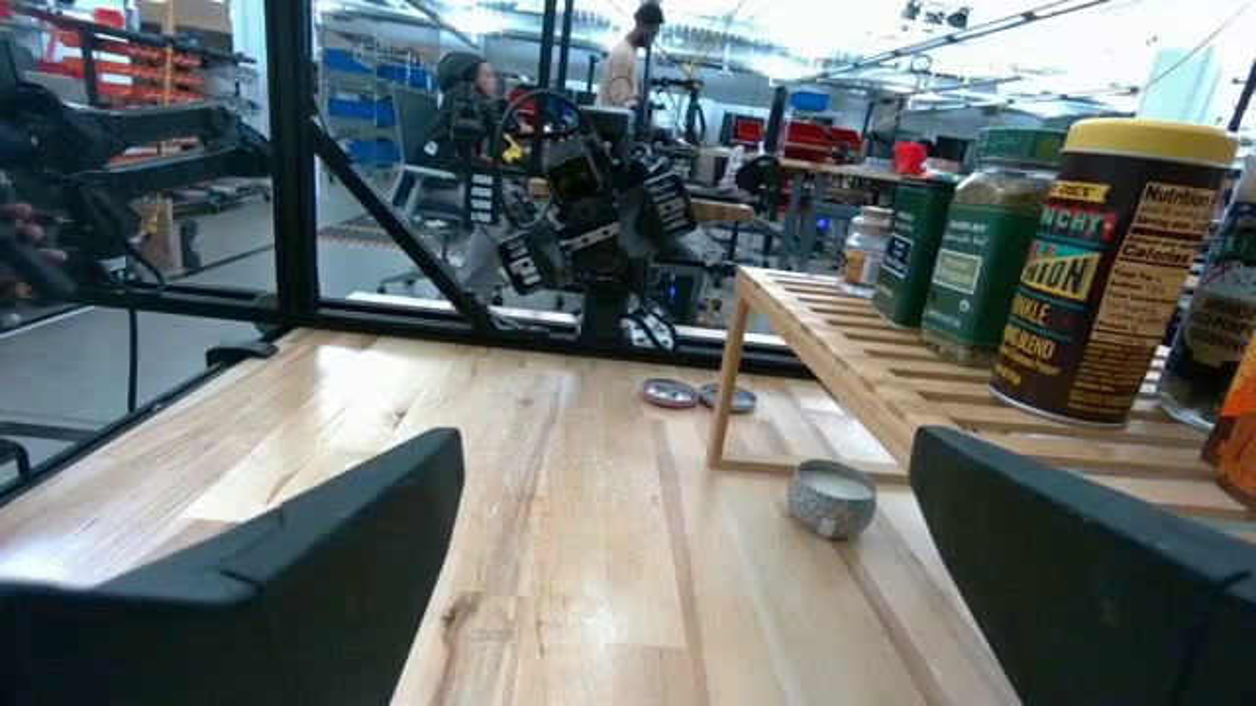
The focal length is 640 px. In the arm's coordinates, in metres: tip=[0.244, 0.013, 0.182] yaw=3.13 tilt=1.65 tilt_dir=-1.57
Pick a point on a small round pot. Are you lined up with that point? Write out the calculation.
Small round pot: pixel (831, 499)
Going straight down, the gripper lands: below the picture
Gap right in the picture ~ 0.152 m
Gap up in the picture ~ 0.301 m
Picture right, in the arm's axes = (cos(yaw), sin(yaw)) = (cos(3.13), sin(3.13)) = (-1.000, 0.012)
Picture up, in the arm's axes = (-sin(yaw), cos(yaw)) = (-0.012, -1.000)
Move = gap right * picture right + gap up * picture up = 0.152 * (-1.000, 0.012) + 0.301 * (-0.012, -1.000) = (-0.156, -0.299) m
Goal = tip + move = (0.244, 0.013) + (-0.156, -0.299) = (0.088, -0.286) m
Length of the move = sqrt((-0.156)**2 + (-0.299)**2) = 0.337 m
Lined up (within 0.02 m)? 0.337 >= 0.02, so no
